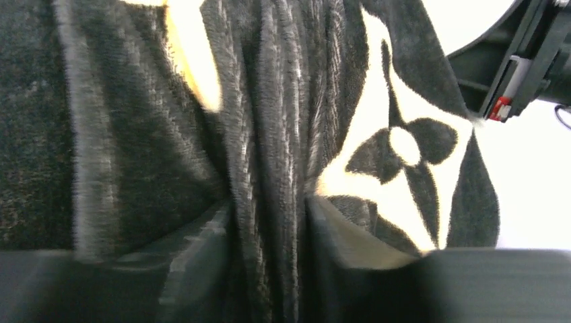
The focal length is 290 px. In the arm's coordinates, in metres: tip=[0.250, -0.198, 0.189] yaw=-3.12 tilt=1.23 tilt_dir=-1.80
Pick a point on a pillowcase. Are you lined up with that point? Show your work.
Pillowcase: at (269, 202)
Going straight down, the gripper lands at: (274, 201)
Offset right in the image ~ -0.025 m
Offset up in the image ~ -0.007 m
Image right, in the arm's axes = (cos(yaw), sin(yaw)) = (cos(-3.12), sin(-3.12)) = (-1.000, -0.022)
Image up, in the arm's axes = (-sin(yaw), cos(yaw)) = (0.022, -1.000)
Move = offset right * image right + offset up * image up = -0.025 * (-1.000, -0.022) + (-0.007) * (0.022, -1.000) = (0.025, 0.008) m
New position = tip + move = (0.250, -0.198) + (0.025, 0.008) = (0.275, -0.190) m
Distance to move = sqrt(0.025**2 + 0.008**2) = 0.026 m
Lined up (within 0.02 m)? 0.026 >= 0.02, so no
